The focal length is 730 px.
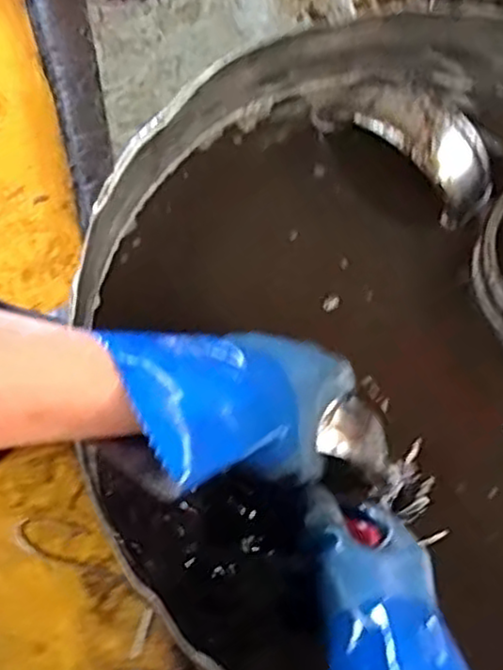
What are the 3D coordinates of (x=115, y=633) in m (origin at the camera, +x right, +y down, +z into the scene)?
(-0.152, 0.333, 0.802)

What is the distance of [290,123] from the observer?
0.691m

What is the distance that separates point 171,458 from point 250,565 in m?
0.193

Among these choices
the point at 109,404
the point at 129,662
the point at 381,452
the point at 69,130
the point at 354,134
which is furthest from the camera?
the point at 69,130

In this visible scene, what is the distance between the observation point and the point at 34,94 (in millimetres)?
1008

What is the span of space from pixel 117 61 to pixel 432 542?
77.4 centimetres

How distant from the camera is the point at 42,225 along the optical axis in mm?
962

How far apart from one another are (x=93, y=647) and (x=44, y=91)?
0.725 meters

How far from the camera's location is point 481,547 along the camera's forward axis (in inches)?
21.03

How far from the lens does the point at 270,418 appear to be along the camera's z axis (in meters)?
0.430

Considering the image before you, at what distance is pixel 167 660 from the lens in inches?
31.21

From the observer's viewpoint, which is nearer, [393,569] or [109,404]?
[109,404]

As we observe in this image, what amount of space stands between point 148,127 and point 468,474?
354 mm

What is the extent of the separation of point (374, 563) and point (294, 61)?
412 mm

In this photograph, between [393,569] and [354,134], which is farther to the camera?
[354,134]

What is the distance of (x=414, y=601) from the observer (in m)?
0.409

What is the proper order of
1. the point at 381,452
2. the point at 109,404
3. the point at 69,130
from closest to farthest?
the point at 109,404
the point at 381,452
the point at 69,130

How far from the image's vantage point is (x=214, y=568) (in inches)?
20.57

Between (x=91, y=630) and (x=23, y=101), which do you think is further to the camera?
(x=23, y=101)

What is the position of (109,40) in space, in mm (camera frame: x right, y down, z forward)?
(-198, -407, 1014)

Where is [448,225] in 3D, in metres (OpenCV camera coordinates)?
(0.165, -0.091, 0.625)

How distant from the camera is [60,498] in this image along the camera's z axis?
844mm

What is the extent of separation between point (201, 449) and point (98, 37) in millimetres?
822
